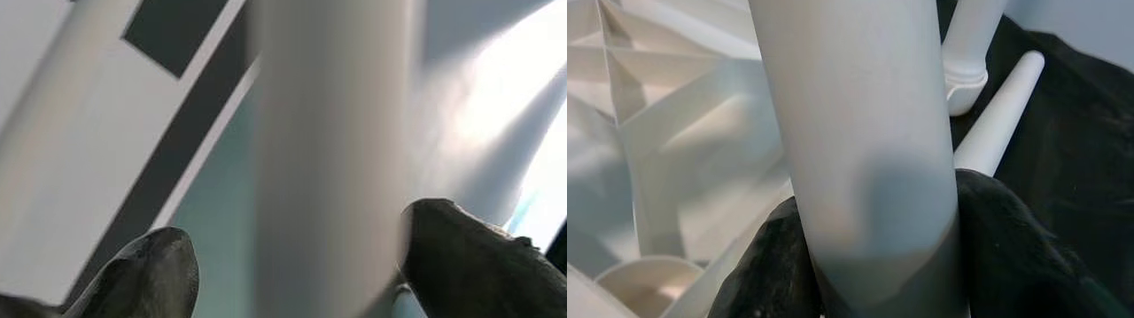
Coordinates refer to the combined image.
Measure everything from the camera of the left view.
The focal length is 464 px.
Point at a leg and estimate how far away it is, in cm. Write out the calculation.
Location: (333, 187)
Edge pixels: (258, 183), (407, 190)
Size in the image = sqrt((407 - 258)**2 + (190 - 183)**2) = 149 px
Physical size ~ 2.9 cm
Depth = focal length * physical size / size in the image = 464 * 2.9 / 149 = 9.0 cm
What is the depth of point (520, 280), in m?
0.067
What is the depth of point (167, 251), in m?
0.088
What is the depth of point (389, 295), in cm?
8.8
